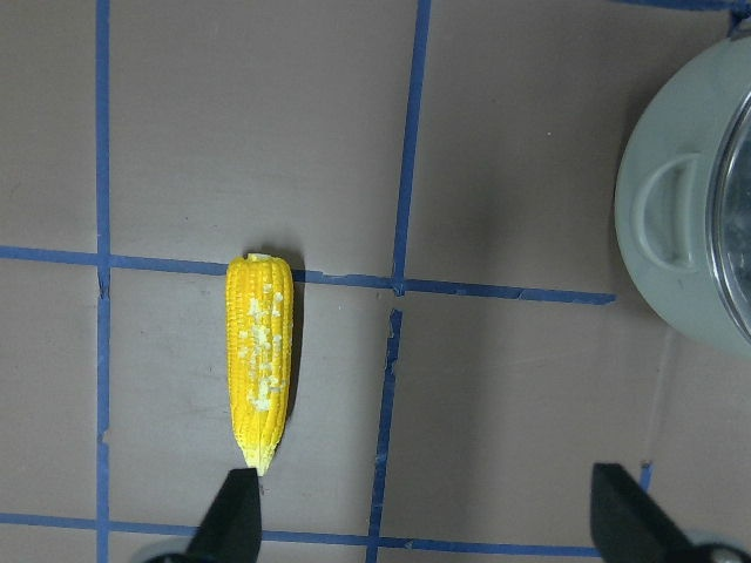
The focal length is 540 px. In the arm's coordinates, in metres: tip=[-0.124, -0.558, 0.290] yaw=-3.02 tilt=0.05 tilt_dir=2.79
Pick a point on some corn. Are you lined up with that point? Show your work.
Corn: pixel (259, 278)
Going straight down, the gripper lands at: (380, 305)
Offset right in the image ~ -0.090 m
Offset up in the image ~ 0.031 m
Image right, in the arm's axes = (cos(yaw), sin(yaw)) = (cos(-3.02), sin(-3.02)) = (-0.993, -0.121)
Image up, in the arm's axes = (-sin(yaw), cos(yaw)) = (0.121, -0.993)
Move = offset right * image right + offset up * image up = -0.090 * (-0.993, -0.121) + 0.031 * (0.121, -0.993) = (0.093, -0.020) m
Goal = tip + move = (-0.124, -0.558) + (0.093, -0.020) = (-0.031, -0.578) m
Length of the move = sqrt(0.093**2 + (-0.020)**2) = 0.095 m
Lined up (within 0.02 m)? 0.095 >= 0.02, so no
